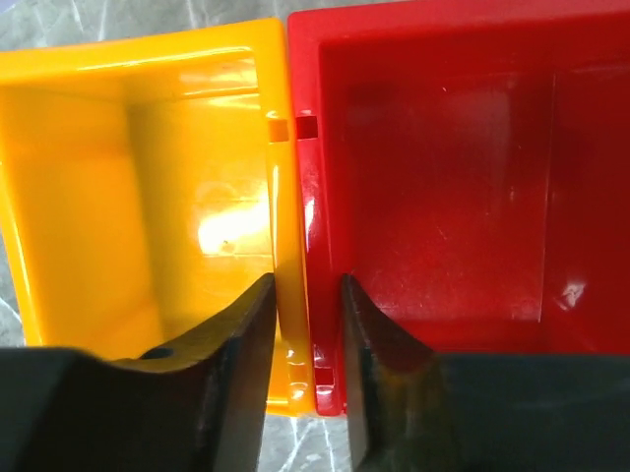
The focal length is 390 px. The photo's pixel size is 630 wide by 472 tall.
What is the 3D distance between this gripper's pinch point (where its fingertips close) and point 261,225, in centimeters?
7.0

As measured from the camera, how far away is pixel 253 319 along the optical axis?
0.317ft

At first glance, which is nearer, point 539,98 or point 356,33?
point 356,33

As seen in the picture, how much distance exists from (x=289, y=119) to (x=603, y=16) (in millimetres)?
93

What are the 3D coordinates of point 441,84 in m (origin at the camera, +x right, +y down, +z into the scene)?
(0.056, -0.070, 0.180)

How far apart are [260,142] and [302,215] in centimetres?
8.6

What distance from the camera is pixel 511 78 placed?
0.576 feet

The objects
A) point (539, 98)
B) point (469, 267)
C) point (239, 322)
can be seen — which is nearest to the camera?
point (239, 322)

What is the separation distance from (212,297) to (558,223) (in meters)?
0.186

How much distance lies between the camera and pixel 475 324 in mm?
206

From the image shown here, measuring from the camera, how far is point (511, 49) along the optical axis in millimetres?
134

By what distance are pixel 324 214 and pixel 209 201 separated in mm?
106

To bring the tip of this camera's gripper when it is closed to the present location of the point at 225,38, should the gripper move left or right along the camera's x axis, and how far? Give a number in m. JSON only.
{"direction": "left", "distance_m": 0.024}

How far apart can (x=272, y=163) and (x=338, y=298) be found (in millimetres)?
52

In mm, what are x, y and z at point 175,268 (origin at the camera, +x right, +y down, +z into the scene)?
(-84, 20, 223)

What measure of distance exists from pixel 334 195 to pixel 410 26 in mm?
58

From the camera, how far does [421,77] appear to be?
17.2 cm

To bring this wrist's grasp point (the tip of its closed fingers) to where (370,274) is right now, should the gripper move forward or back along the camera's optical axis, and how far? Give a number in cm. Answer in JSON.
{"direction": "forward", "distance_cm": 5.8}

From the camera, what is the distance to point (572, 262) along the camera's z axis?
7.05 inches

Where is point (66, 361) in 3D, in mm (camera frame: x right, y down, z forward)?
(-22, 11, 33)

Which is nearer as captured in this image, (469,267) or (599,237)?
(599,237)

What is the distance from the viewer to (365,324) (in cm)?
9.3

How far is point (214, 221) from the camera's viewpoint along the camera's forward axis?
212mm

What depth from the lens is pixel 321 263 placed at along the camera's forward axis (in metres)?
0.129

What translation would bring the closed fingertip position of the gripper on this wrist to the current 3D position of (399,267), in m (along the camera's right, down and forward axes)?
(0.046, -0.001, 0.056)

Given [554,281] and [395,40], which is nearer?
[395,40]

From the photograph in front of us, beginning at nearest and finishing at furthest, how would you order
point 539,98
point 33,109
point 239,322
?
point 239,322, point 33,109, point 539,98
